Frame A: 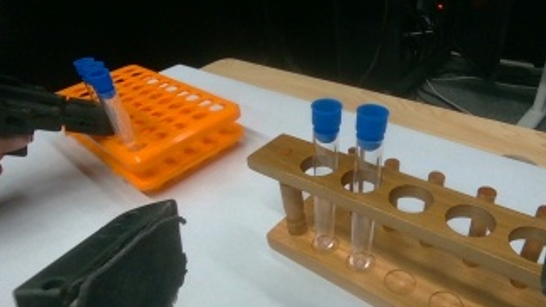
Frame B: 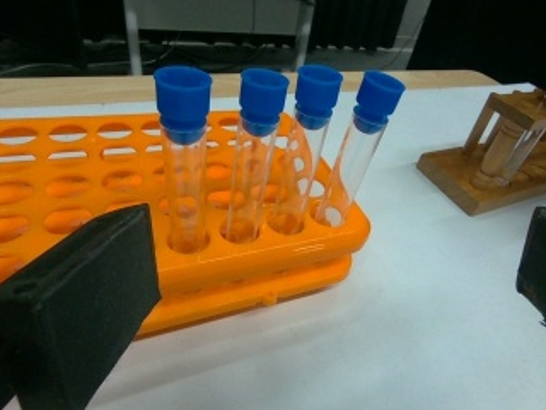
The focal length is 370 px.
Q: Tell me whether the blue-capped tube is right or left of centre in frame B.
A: Right.
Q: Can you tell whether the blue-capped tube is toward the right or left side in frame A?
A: Right.
